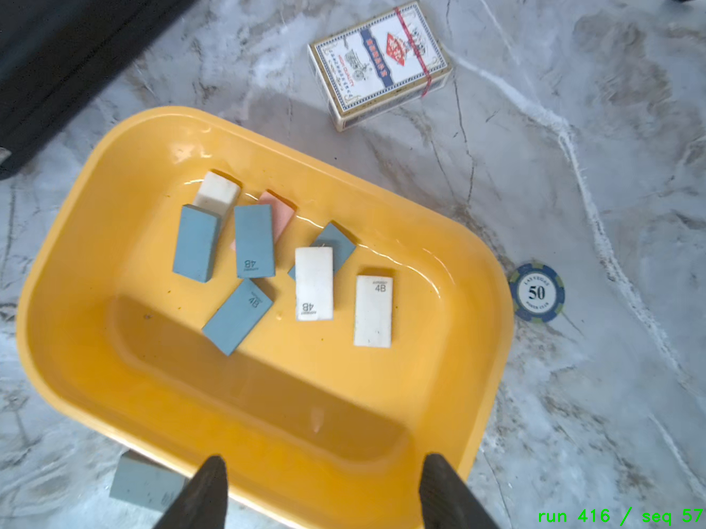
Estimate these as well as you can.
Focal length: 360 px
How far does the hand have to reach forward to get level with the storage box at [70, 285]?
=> 117 millimetres.
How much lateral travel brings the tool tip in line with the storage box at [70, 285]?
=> Left 148 millimetres.
